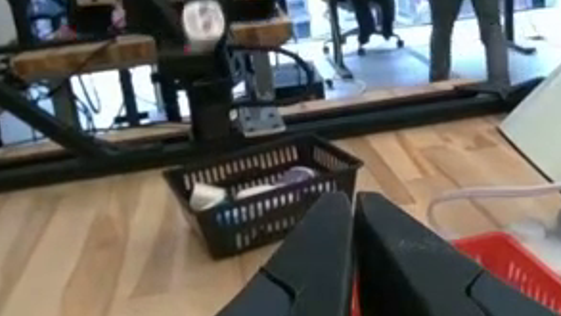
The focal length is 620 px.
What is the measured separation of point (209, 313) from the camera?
17.78 inches

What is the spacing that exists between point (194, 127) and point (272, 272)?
672 millimetres

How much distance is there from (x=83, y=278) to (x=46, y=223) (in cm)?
14.0

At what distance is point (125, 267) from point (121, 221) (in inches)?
3.80

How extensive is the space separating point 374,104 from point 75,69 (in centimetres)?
110.4

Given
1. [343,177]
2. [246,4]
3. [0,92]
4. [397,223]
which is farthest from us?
[0,92]

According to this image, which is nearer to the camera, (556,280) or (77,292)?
(556,280)

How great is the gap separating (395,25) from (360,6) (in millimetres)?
282

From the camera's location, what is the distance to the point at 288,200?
52.6 centimetres

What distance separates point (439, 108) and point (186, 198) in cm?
35.4

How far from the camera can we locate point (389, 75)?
11.172ft

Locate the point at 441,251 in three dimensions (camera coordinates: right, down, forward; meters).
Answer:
(0.021, 0.012, 0.081)

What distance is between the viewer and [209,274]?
503 mm

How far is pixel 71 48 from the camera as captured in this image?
1.691 meters

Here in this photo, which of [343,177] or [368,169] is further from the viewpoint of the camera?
[368,169]

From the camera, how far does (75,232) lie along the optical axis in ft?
2.002

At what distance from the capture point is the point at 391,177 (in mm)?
633

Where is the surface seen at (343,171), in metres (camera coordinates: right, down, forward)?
(0.055, 0.011, 0.539)

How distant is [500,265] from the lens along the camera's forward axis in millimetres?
381

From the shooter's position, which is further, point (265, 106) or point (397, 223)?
point (265, 106)

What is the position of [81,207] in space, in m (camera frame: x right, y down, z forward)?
(-0.208, 0.051, 0.664)

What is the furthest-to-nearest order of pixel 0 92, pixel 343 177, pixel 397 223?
pixel 0 92 > pixel 343 177 > pixel 397 223

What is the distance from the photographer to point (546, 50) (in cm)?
356.7
